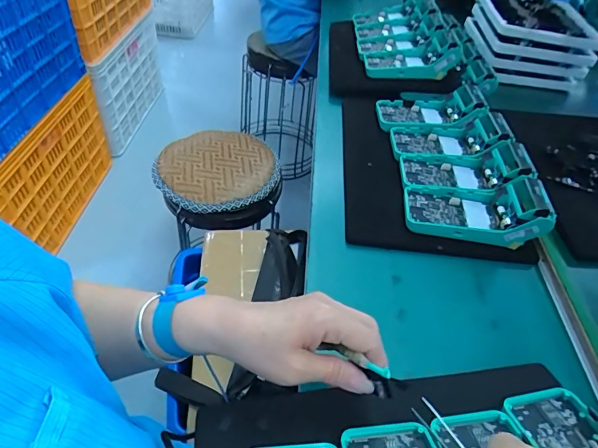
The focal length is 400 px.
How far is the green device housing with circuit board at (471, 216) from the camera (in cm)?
53.7
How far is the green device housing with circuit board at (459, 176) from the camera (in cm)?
58.6
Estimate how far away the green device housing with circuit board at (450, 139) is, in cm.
64.2
